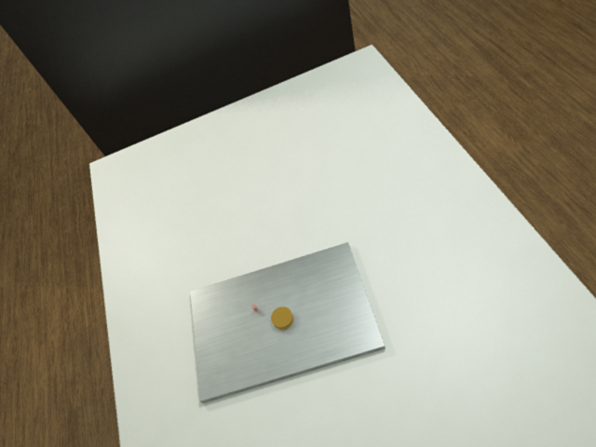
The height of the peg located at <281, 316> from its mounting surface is 0.7 cm.
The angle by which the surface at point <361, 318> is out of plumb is 90°.
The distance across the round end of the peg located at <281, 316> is 2.4 cm.
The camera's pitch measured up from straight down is 37°.
